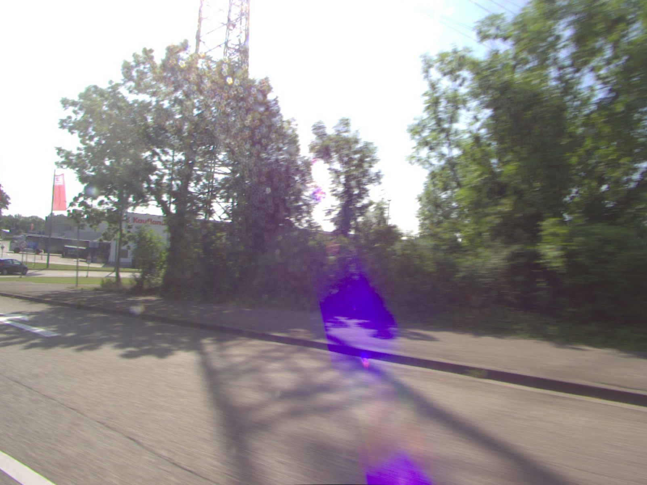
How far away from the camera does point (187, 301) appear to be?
488 inches

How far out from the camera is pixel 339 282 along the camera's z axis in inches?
377

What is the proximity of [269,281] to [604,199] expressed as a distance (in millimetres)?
9647

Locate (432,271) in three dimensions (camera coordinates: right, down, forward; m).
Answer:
(2.18, 0.56, 7.87)

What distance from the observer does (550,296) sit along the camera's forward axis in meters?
7.13

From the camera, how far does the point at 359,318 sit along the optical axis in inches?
341

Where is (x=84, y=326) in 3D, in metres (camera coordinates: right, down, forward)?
(-5.06, 1.71, 8.55)

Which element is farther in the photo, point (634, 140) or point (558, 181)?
point (634, 140)

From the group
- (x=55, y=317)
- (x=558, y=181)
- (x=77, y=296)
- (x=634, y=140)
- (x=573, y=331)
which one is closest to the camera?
(x=573, y=331)

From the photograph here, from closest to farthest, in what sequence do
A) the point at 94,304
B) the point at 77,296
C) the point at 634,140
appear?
the point at 634,140 → the point at 94,304 → the point at 77,296

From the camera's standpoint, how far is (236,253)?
11.7 m

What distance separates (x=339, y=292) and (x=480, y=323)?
11.3 ft

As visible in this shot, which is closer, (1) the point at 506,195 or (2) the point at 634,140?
(2) the point at 634,140

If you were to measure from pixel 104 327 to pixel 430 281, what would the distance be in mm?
6848

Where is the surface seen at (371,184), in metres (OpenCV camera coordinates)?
(1.35, -1.59, 11.26)

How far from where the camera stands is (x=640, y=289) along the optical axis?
6050mm

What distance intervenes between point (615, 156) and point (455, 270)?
5121 millimetres

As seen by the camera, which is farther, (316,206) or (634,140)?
(316,206)

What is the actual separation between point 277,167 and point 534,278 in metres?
7.71

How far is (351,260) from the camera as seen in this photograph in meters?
10.9

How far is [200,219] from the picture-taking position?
1385 cm

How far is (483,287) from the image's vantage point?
7.80 meters

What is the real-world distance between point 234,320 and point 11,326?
4.77 metres
